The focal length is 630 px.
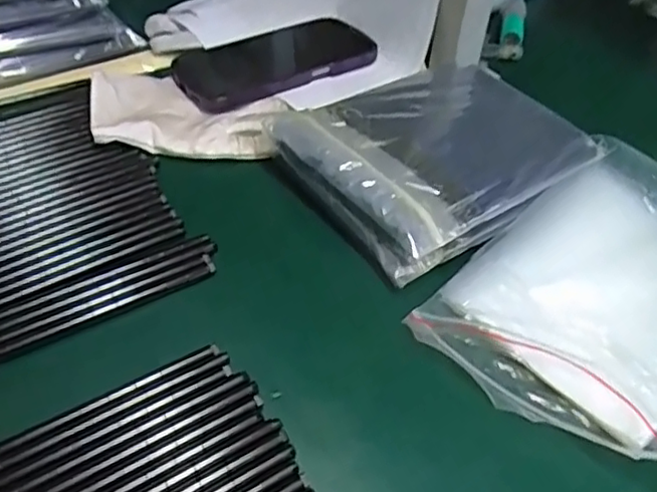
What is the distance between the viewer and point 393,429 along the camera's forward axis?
1.130ft

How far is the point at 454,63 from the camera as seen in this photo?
0.52 metres

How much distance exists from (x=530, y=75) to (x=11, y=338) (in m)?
0.64

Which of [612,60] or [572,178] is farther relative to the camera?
[612,60]

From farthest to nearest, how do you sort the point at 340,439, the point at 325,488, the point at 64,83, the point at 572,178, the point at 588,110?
the point at 588,110
the point at 64,83
the point at 572,178
the point at 340,439
the point at 325,488

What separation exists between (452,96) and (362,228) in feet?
0.51

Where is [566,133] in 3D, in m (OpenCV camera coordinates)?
(0.169, -0.081, 0.452)

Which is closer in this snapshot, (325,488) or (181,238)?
(325,488)

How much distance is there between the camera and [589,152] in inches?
17.64

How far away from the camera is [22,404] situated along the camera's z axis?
35.7 cm

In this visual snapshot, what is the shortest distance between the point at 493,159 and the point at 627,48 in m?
0.41

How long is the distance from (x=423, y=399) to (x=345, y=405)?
0.145 feet

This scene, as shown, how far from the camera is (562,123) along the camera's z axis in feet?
1.51

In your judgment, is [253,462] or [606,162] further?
[606,162]

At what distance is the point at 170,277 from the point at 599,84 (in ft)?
1.86

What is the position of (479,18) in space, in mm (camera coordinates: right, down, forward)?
(124, -186, 518)

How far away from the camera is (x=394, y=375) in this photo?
369 millimetres

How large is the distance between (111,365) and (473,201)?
0.24 metres

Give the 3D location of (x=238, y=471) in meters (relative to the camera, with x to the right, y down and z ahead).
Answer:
(-0.042, 0.105, 0.295)

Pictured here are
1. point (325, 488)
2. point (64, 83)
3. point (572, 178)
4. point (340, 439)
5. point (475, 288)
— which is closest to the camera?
point (325, 488)

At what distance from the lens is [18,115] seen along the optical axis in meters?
0.50

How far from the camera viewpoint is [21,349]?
338 mm

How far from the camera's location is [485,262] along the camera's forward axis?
1.276 ft
